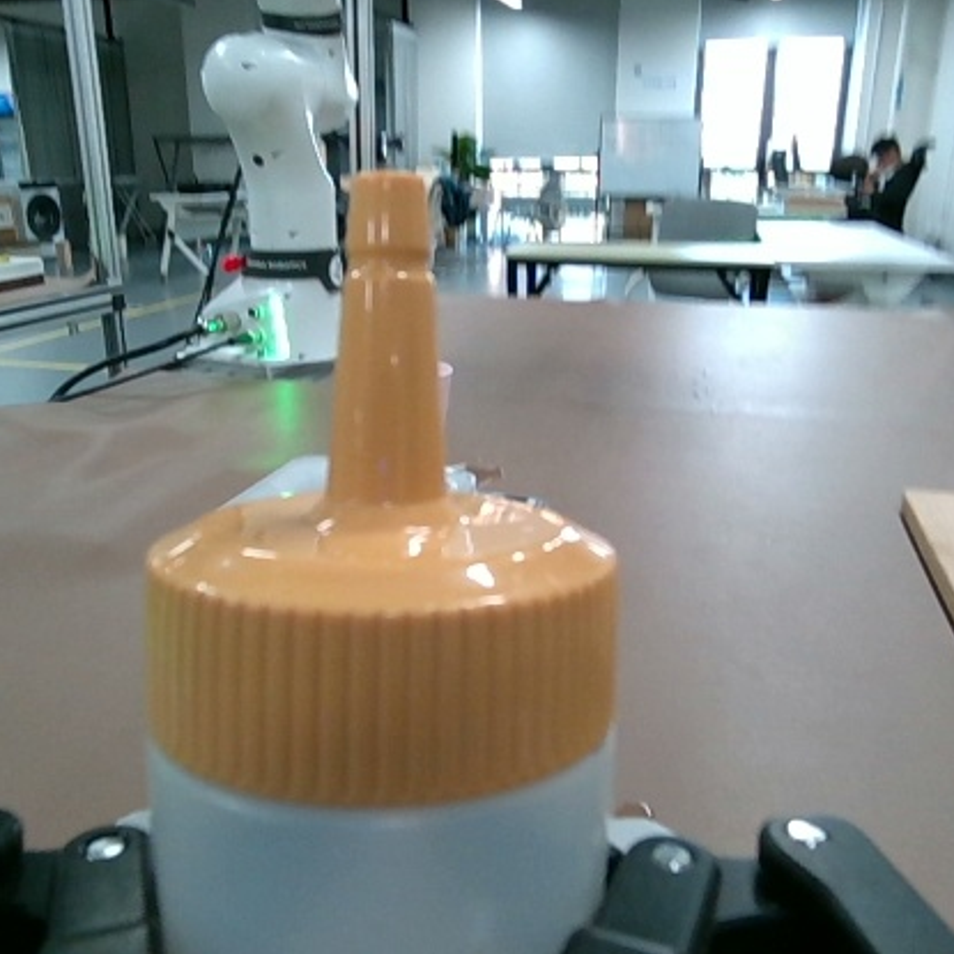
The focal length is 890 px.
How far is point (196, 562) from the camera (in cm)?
9.3
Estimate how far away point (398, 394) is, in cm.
10.1
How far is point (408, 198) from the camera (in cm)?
10.2
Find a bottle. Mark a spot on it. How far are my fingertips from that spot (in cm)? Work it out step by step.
Where the fingertips would meet: pixel (406, 769), depth ≈ 16.4 cm
Bottle: pixel (380, 649), depth ≈ 8.4 cm
Forward = object depth - fingertip depth = 8.4 - 16.4 = -8.0 cm
Right of the fingertips ≈ 0.3 cm
Down from the fingertips ≈ -4.0 cm
Distance = sqrt(forward^2 + right^2 + down^2) = sqrt((-8.0)^2 + 0.3^2 + (-4.0)^2) = 8.9 cm
